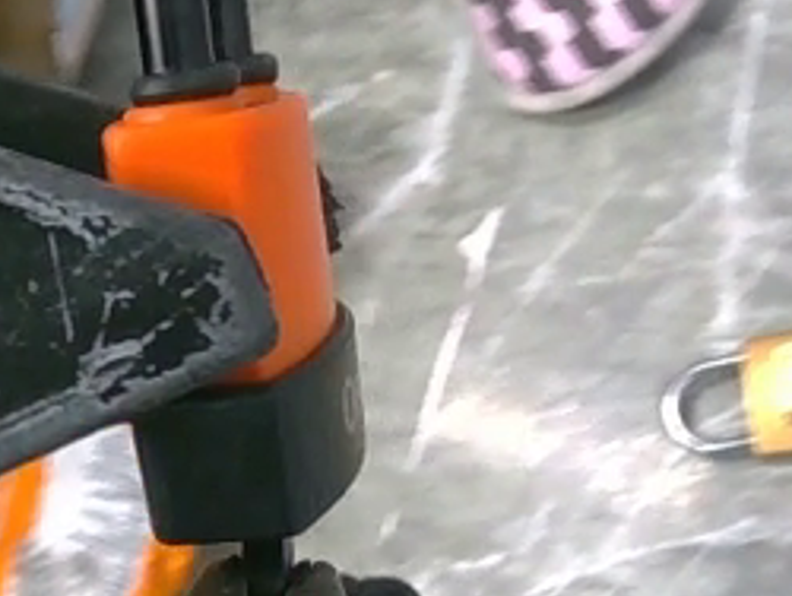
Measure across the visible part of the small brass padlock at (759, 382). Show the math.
Real span: about 3.6 cm
Opposite edges: (753, 339), (771, 455)
Apparent span = sqrt((771 - 753)^2 + (455 - 339)^2) = 117 px
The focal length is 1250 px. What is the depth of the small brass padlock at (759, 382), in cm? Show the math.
Depth = focal length * real span / apparent span = 1250 * 3.6 / 117 = 38.5 cm
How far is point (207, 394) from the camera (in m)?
0.126
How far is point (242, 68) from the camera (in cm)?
12.7
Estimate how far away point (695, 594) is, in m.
0.386
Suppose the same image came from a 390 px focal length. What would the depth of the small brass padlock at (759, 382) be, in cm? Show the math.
Depth = focal length * real span / apparent span = 390 * 3.6 / 117 = 12.0 cm
